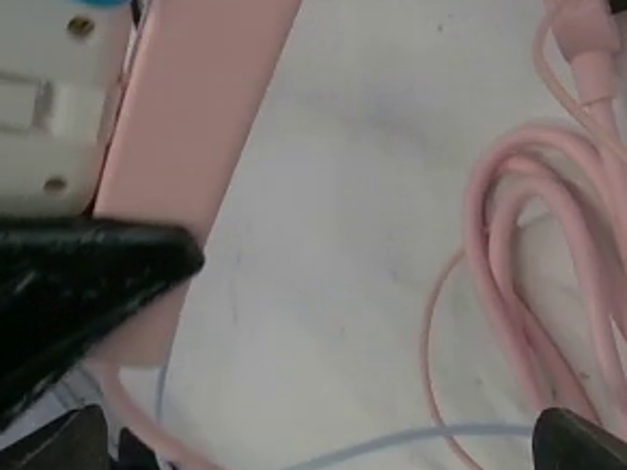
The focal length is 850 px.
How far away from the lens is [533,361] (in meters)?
0.31

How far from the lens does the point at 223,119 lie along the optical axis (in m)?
0.19

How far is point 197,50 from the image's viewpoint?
0.596 feet

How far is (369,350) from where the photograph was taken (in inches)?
15.19

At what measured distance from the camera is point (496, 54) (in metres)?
0.32

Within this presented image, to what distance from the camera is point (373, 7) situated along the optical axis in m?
0.37

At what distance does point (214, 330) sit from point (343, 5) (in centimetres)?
20.8

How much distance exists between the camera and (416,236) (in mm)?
357

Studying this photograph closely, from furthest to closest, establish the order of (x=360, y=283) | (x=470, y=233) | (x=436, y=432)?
(x=360, y=283) → (x=436, y=432) → (x=470, y=233)

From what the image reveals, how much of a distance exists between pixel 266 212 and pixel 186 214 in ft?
0.82

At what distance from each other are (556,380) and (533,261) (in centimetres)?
4.4

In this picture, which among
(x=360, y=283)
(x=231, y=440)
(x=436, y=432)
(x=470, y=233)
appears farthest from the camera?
(x=231, y=440)

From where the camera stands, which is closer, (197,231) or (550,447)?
(550,447)

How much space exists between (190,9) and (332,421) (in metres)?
0.27

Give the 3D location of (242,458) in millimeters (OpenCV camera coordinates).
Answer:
(-42, 130, 485)

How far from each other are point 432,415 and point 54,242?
8.31 inches

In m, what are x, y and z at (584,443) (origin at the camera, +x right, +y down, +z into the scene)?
(0.041, 0.032, 0.126)

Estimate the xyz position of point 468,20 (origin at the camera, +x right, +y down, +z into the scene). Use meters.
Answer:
(0.058, -0.080, 0.327)

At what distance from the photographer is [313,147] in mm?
411

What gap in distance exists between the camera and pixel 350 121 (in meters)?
0.39

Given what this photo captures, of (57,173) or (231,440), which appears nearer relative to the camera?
(57,173)

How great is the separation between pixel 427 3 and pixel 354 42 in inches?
1.86

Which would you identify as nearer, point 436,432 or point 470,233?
point 470,233
